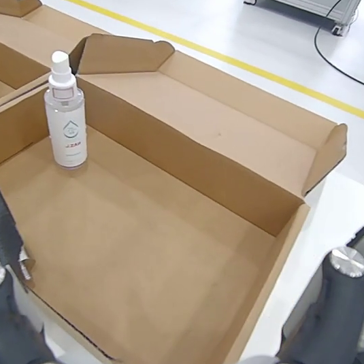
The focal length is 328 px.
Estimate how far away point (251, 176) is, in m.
0.36
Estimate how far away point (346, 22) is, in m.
2.52
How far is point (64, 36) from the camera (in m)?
0.65
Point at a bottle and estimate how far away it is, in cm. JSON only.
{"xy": [66, 119], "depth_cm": 34.6}
